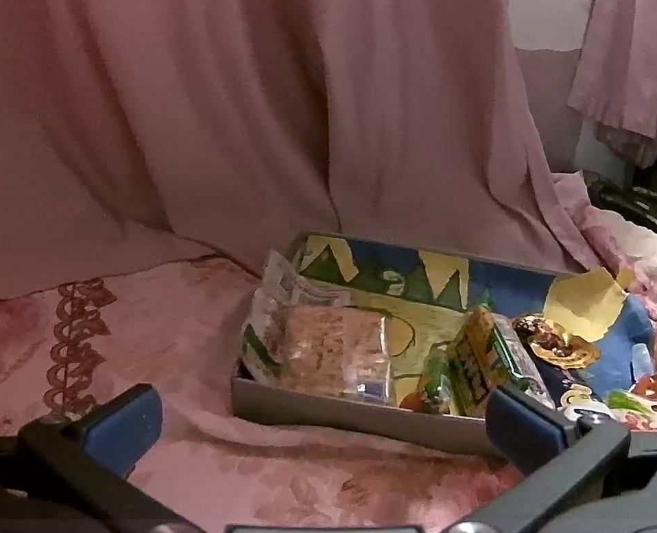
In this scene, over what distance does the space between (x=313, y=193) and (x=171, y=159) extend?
0.19 metres

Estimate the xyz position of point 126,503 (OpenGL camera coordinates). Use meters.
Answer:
(-0.031, -0.036, -0.067)

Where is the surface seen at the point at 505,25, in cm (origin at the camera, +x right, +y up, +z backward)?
(21.1, 28.7, -53.2)

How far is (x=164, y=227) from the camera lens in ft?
1.74

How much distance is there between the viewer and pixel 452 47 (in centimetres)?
59.6

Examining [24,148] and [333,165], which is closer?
[24,148]

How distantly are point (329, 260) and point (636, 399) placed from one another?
32.4 cm

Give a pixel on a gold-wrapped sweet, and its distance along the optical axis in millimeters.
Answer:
[551,338], 426 millimeters

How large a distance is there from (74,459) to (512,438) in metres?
0.10

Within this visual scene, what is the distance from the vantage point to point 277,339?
37.8cm

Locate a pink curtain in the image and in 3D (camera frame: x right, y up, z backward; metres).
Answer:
(114,30), at (-0.196, 0.217, -0.402)

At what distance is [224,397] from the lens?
13.04 inches

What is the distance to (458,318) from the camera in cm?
47.3

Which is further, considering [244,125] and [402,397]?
[244,125]

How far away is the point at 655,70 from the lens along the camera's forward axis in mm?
726

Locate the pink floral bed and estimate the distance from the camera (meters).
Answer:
(252, 475), 0.278 meters

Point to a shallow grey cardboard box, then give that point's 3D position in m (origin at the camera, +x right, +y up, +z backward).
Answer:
[348, 414], at (0.013, -0.092, -0.306)

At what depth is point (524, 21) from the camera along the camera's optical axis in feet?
2.33

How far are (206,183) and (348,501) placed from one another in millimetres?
368

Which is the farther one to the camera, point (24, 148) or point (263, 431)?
point (24, 148)

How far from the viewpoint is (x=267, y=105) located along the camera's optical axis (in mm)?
548
